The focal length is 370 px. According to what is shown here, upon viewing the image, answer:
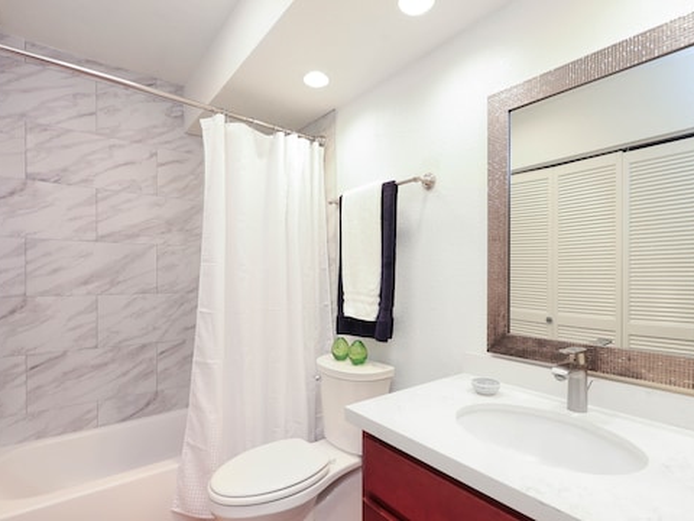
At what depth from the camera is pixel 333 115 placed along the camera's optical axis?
210 centimetres

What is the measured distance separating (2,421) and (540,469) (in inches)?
97.9

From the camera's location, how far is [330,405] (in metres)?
1.62

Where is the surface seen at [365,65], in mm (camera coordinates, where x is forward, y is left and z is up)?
(1641, -84, 855)

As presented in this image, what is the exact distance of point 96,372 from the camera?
2201mm

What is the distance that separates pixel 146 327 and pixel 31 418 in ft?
2.21

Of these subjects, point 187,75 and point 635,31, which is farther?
point 187,75

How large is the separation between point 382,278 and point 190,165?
166 cm

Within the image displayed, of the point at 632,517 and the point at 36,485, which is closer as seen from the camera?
the point at 632,517

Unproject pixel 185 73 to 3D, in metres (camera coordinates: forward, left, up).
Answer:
(2.35, 0.99, 1.16)

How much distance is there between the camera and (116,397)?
2.26 m

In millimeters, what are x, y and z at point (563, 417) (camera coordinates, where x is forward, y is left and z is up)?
(974, -578, -418)

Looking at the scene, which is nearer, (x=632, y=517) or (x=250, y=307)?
(x=632, y=517)

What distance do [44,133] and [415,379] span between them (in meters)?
2.30

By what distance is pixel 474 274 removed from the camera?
4.43 ft

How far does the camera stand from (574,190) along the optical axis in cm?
109

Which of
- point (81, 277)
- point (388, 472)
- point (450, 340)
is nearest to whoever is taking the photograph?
point (388, 472)

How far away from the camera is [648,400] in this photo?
2.96ft

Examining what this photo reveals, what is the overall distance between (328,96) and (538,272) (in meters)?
1.36

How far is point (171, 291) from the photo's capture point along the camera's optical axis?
245cm

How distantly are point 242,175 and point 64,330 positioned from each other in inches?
53.3

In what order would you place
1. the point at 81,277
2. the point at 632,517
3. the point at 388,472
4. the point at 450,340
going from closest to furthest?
1. the point at 632,517
2. the point at 388,472
3. the point at 450,340
4. the point at 81,277

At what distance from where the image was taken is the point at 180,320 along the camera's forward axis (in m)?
2.48
